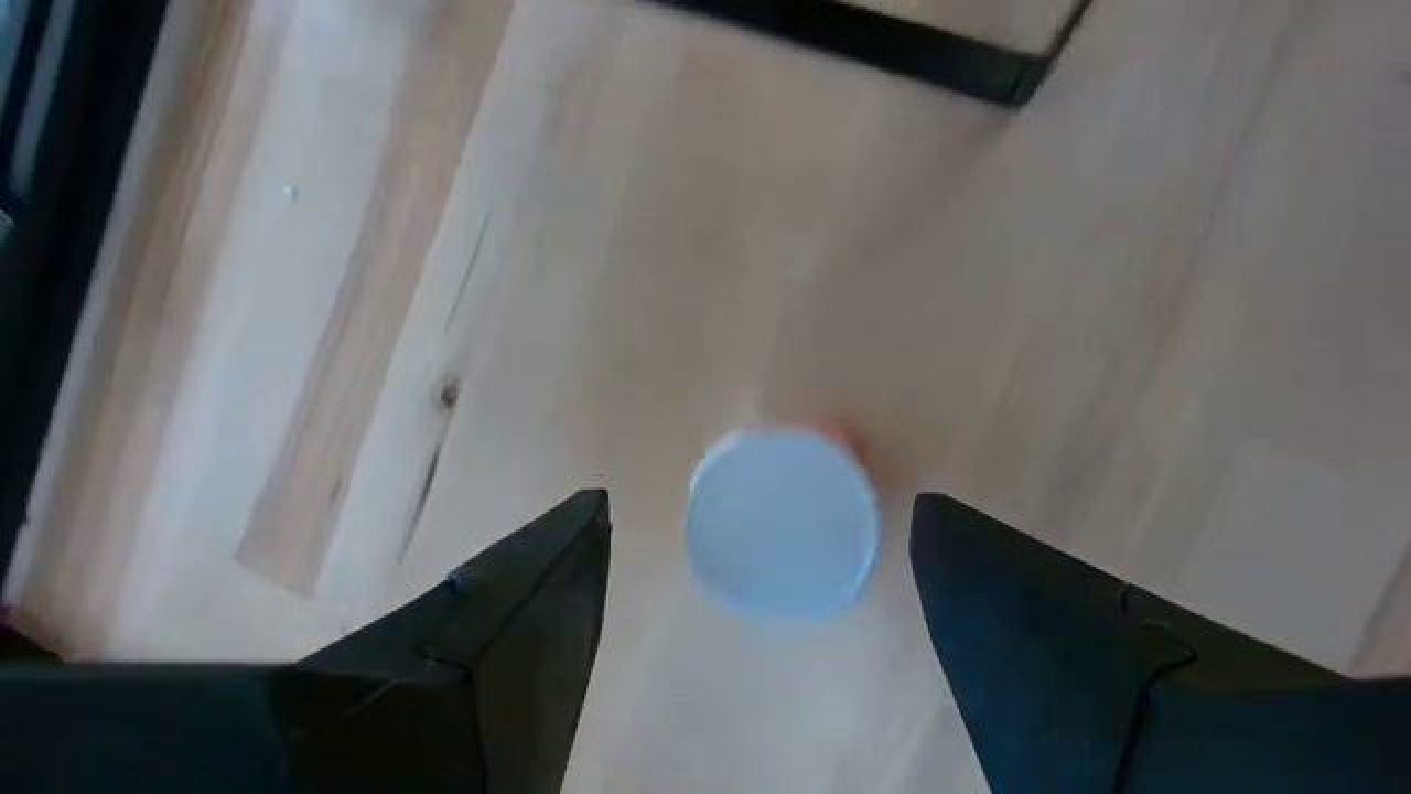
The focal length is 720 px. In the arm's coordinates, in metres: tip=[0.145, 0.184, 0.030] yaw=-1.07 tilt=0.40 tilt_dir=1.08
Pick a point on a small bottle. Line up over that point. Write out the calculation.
Small bottle: at (777, 523)
Going straight down, the gripper lands at: (776, 528)
Gap right in the picture ≈ 0.002 m
Gap up in the picture ≈ 0.004 m
Picture right, in the arm's axes = (cos(yaw), sin(yaw)) = (cos(-1.07), sin(-1.07)) = (0.480, -0.877)
Picture up, in the arm's axes = (-sin(yaw), cos(yaw)) = (0.877, 0.480)
Move = gap right · picture right + gap up · picture up = 0.002 · (0.480, -0.877) + 0.004 · (0.877, 0.480) = (0.004, 0.000) m
Target = tip + move = (0.145, 0.184) + (0.004, 0.000) = (0.149, 0.184) m
Length of the move = √(0.004² + 0.000²) = 0.004 m
Lined up to begin with (within 0.02 m)? 0.004 < 0.02, so yes
